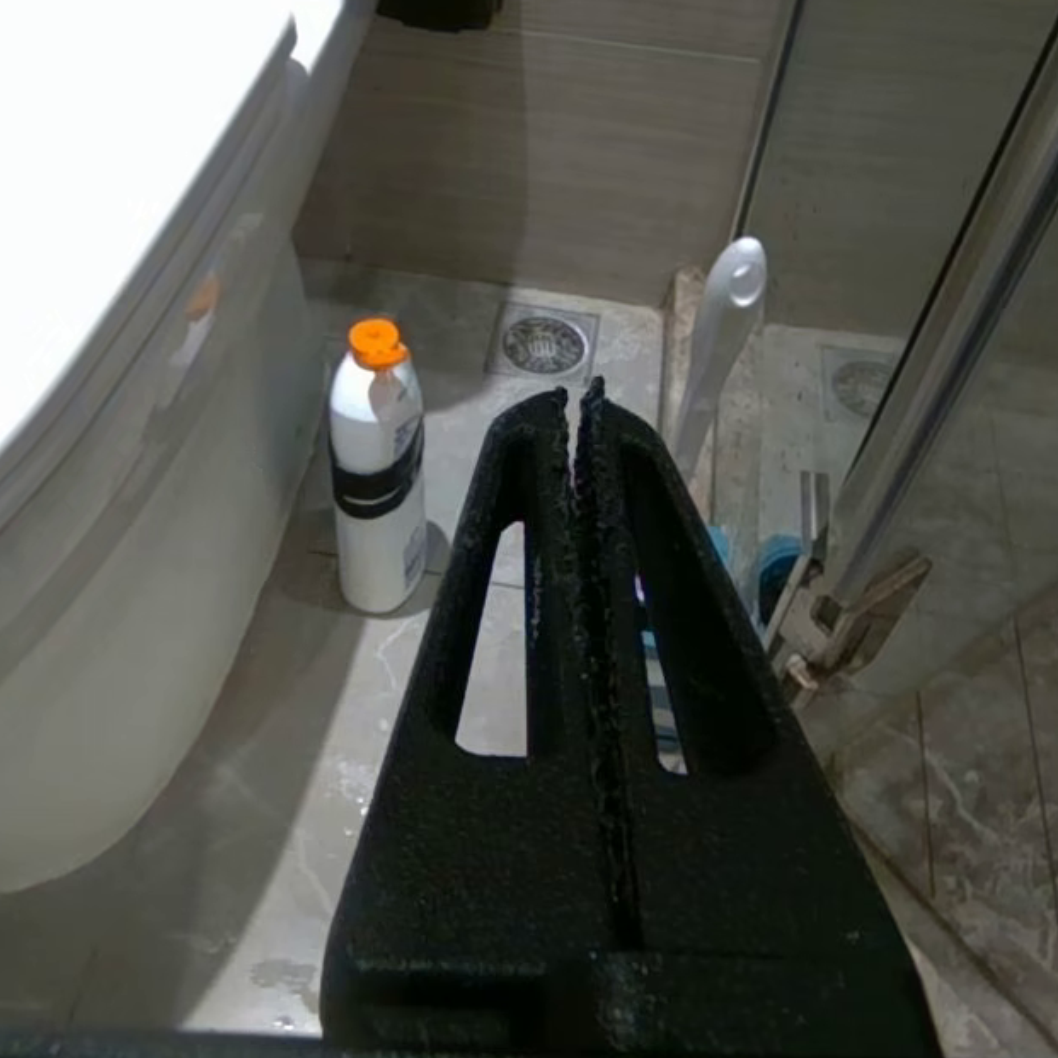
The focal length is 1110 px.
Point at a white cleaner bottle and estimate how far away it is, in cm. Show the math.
Location: (377, 469)
Edge pixels: (330, 467), (421, 464)
Span in the image = √((421 − 330)² + (467 − 464)²) = 91 px
Actual span ≈ 5.7 cm
Depth = focal length × actual span ÷ span in the image = 1110 × 5.7 ÷ 91 = 69.5 cm
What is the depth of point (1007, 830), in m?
0.641
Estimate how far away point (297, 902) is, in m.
0.681
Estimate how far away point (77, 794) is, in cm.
64.9
